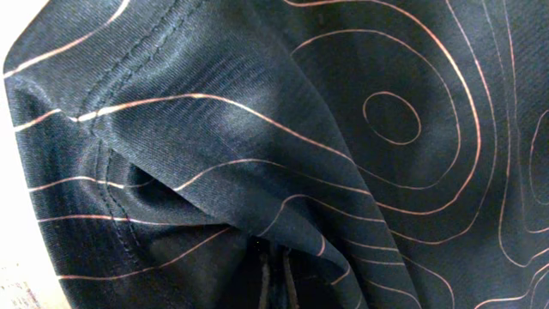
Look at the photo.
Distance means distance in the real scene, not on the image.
<question>What's the length of the vector from the point at (299, 112) to the point at (338, 178)?</question>
<answer>They're about 2.6 centimeters apart.</answer>
<question>The point at (522, 269) is how far from the camera?</question>
<answer>The camera is 12.5 centimeters from the point at (522, 269).</answer>
<question>Next, the distance between the point at (190, 198) and the point at (415, 293).</question>
<answer>~9.8 centimeters</answer>
<question>Estimate the distance from the camera to the point at (415, 293).</question>
<answer>Roughly 11.2 centimeters.</answer>
<question>Is the point at (24, 216) in excess of 11 centimeters from the lens?</question>
<answer>no</answer>
<question>Say which is nearer to the lens: the point at (299, 112) or the point at (506, 69).</question>
<answer>The point at (299, 112) is the nearer one.</answer>
<question>please estimate depth for the point at (338, 178)</question>
<answer>Around 9.4 centimeters.</answer>
<question>Determine the distance from the point at (24, 216) to the point at (506, 69).</question>
<answer>17.1 centimeters</answer>
